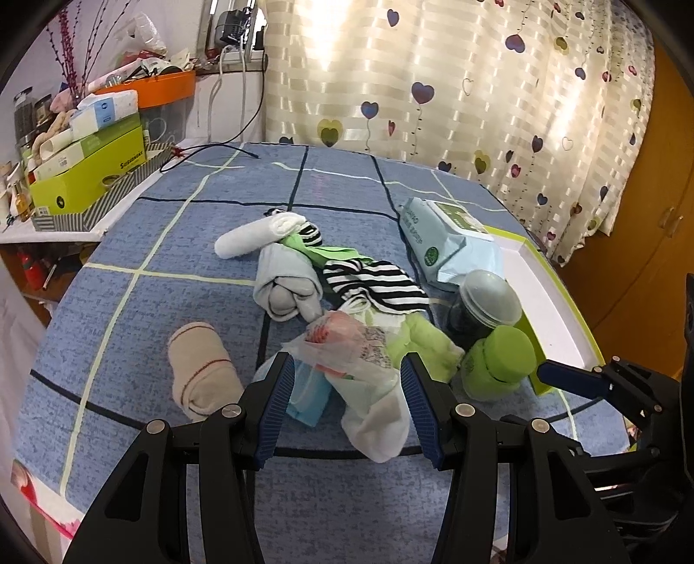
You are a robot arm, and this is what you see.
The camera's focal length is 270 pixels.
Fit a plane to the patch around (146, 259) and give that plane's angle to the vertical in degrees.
90
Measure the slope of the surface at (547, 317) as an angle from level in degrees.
1
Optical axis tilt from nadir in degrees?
46
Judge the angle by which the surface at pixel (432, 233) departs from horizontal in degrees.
74
